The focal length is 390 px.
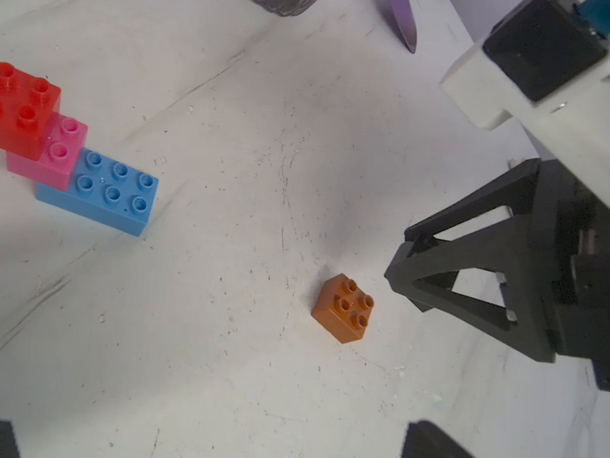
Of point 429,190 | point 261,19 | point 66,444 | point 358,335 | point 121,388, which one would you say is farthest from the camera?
point 429,190

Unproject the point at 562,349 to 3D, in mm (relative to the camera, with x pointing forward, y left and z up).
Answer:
(205, -108, -49)

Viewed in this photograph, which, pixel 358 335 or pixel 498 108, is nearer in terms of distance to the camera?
pixel 498 108

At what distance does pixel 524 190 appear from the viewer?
238mm

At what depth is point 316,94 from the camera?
0.394 meters

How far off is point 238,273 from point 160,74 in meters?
0.156

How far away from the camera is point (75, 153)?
0.184m

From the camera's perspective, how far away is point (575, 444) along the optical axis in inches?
16.45

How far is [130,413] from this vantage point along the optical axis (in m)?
0.193

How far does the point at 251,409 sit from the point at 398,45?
459 mm

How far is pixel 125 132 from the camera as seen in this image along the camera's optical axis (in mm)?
250

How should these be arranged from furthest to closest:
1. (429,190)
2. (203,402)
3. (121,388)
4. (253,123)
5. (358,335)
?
(429,190) → (253,123) → (358,335) → (203,402) → (121,388)

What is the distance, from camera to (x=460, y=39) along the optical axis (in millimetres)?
657

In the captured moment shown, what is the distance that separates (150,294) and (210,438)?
0.269ft

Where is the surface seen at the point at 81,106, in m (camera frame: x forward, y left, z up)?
(0.236, 0.149, 0.077)

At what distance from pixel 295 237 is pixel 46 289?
17.8 centimetres

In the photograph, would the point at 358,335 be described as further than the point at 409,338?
No

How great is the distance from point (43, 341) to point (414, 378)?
0.264 metres

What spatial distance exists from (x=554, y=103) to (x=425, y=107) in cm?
35.0

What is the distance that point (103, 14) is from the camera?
27.4 centimetres

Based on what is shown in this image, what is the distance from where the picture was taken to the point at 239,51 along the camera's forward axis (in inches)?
13.83

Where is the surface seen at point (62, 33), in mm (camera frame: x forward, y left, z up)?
(246, 171, 130)

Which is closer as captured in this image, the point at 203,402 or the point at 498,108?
the point at 498,108
